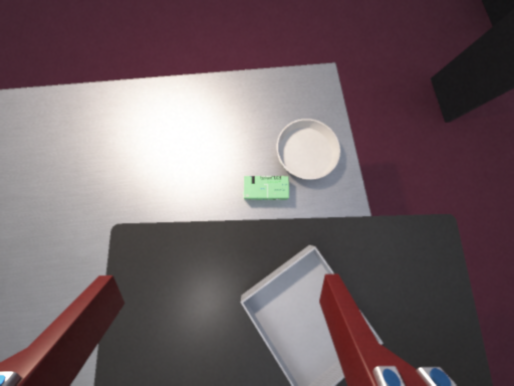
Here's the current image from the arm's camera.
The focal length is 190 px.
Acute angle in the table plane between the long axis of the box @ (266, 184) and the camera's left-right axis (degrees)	0
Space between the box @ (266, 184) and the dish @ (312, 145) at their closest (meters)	0.008
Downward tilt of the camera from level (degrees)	79
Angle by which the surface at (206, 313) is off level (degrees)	0
